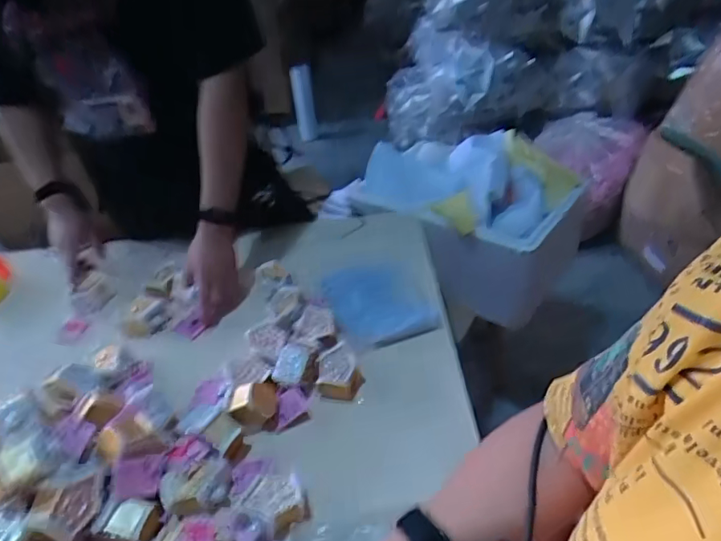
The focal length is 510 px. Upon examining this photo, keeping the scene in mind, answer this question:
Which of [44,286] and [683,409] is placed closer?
[683,409]

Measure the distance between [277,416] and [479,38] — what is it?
7.417 feet

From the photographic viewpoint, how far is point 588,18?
246.6 centimetres

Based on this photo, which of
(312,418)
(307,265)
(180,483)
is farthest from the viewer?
(307,265)

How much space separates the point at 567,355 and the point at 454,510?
1.587m

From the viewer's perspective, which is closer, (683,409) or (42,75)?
(683,409)

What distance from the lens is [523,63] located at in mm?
2547

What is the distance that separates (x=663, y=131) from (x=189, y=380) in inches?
65.55

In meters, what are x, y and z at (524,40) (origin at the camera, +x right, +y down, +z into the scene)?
(0.805, -1.128, 2.499)

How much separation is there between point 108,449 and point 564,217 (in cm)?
106.5

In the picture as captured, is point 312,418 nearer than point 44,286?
Yes

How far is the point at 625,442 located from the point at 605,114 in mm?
2408

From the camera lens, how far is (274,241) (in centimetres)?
118.7

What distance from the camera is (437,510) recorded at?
1.271 feet

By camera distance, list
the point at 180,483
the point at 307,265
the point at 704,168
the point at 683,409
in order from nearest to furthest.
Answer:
the point at 683,409 → the point at 180,483 → the point at 307,265 → the point at 704,168

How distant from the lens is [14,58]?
0.897 metres

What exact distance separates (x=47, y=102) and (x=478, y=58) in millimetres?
2097

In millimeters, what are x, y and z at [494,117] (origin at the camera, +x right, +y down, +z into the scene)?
(711, -813, 2711)

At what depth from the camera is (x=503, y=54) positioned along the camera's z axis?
2.502 metres

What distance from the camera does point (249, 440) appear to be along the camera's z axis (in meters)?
0.731

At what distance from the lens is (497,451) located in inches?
16.22

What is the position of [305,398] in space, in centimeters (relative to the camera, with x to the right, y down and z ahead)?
(-8.4, 19.5, 77.6)

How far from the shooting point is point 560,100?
8.648ft
